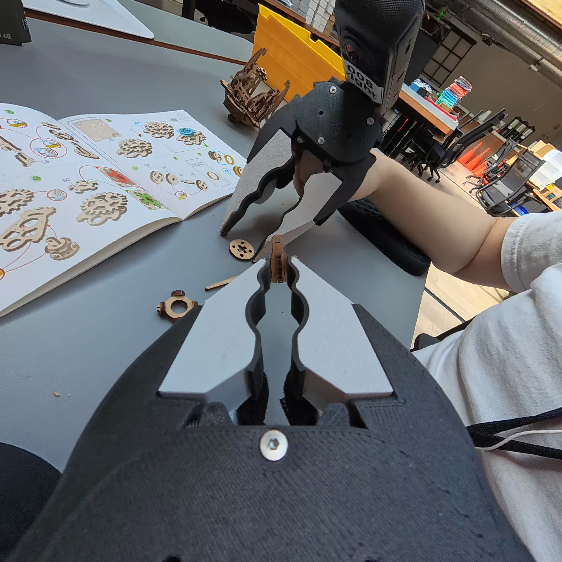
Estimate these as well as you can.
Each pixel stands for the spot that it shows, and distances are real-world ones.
point column 334, row 200 ↔ point column 48, row 414 distance - 8.7 inches
point column 391, row 36 depth - 4.7 inches
point column 232, row 265 camera depth - 8.1 inches
point column 418, row 113 depth value - 56.2 inches
